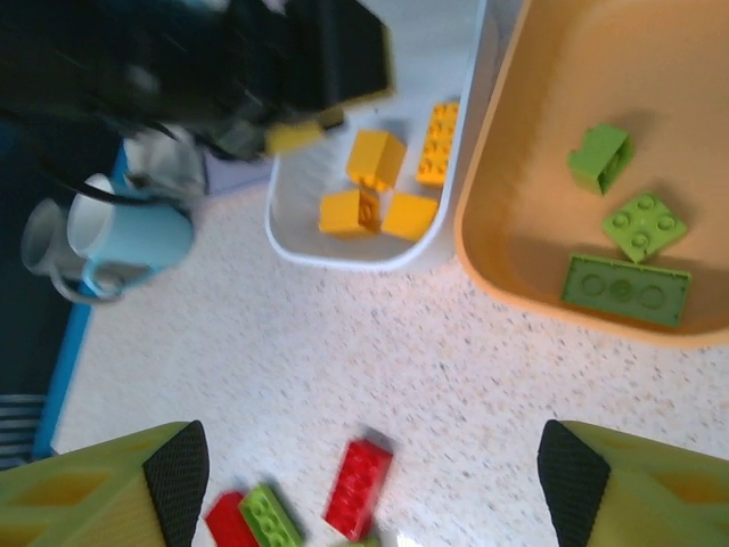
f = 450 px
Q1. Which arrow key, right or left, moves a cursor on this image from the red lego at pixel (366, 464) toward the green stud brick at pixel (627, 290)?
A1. Right.

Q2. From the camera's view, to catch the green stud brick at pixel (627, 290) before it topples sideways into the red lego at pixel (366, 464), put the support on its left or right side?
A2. Left.

